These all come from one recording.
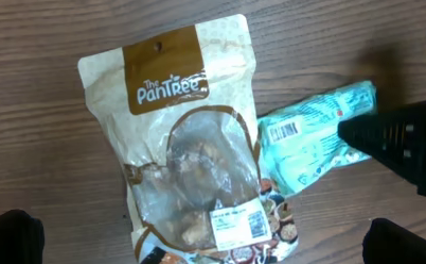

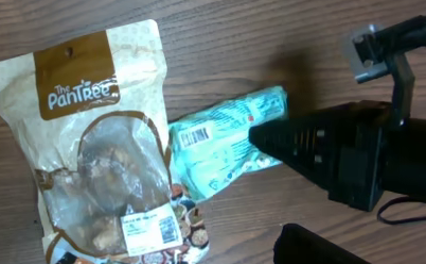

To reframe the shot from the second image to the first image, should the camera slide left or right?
left

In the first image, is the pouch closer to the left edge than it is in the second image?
no

